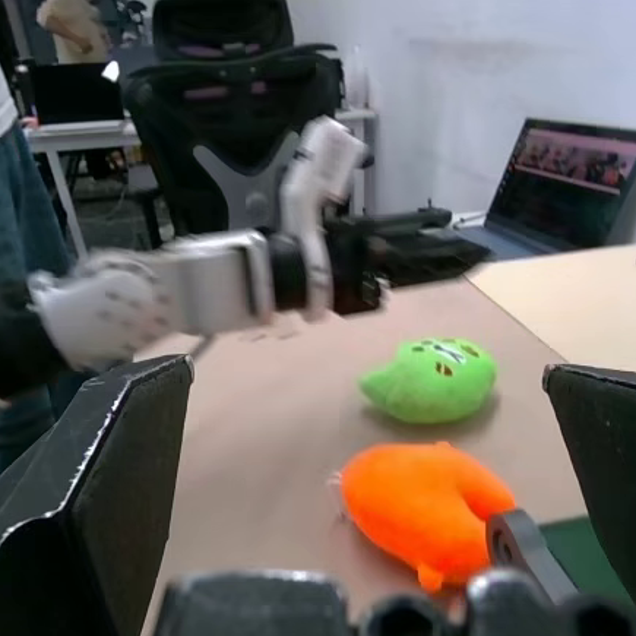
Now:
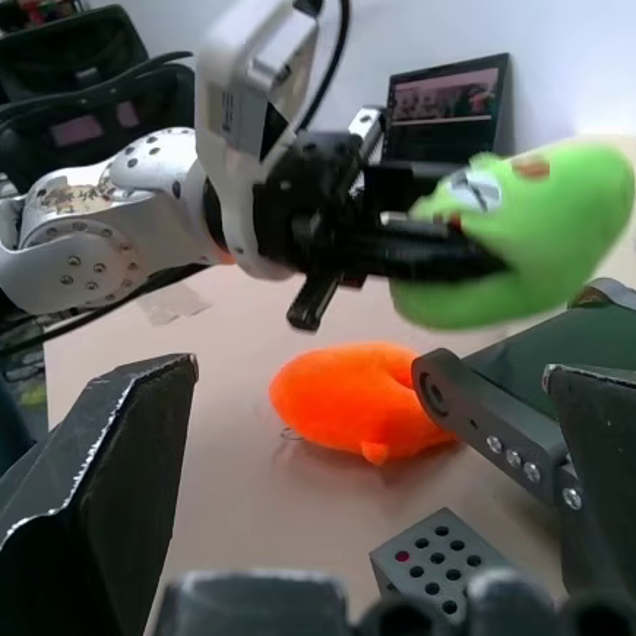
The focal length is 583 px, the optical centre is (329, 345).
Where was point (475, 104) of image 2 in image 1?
[607, 174]
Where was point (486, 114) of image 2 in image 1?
[615, 188]
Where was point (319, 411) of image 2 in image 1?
[385, 515]
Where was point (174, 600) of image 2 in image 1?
on the gripper
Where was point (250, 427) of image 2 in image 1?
[312, 491]
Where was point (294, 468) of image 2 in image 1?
[346, 554]
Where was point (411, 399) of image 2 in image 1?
[478, 533]
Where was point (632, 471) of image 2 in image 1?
on the gripper
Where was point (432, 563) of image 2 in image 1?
out of view
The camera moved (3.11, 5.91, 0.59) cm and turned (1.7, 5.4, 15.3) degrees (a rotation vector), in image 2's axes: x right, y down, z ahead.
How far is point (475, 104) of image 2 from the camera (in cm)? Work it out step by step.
In image 1: (607, 174)
Lens distortion: small
Without the rotation = (607, 174) rotated by (-1.7, -5.4, -15.3) degrees = (491, 141)
Shift in y = 141 - 104 = 37 px
Pixels from centre = 141 - 345 = -204 px
Depth = (focal length · move down - pixels from centre · move ahead) / shift = (583 · 5.91 - (-204) · 0.59) / 37 = (3445.53 - (-120.36)) / 37 = 3565.89 / 37 = 96.4 cm
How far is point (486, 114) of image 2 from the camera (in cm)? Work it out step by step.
In image 1: (615, 188)
Lens distortion: small
Without the rotation = (615, 188) rotated by (-1.7, -5.4, -15.3) degrees = (502, 152)
Shift in y = 152 - 114 = 38 px
Pixels from centre = 152 - 345 = -193 px
Depth = (focal length · move down - pixels from centre · move ahead) / shift = (583 · 5.91 - (-193) · 0.59) / 38 = (3445.53 - (-113.87)) / 38 = 3559.4 / 38 = 93.7 cm
